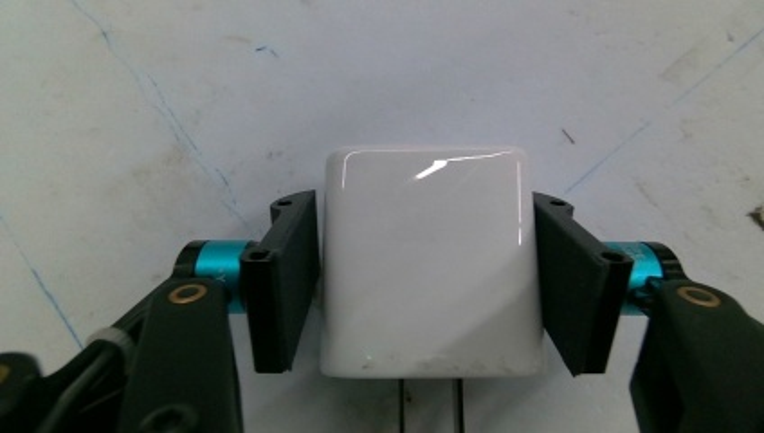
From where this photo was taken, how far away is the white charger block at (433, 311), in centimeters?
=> Around 7.7 centimeters.
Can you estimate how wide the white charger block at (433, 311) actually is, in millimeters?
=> Around 43 millimeters.
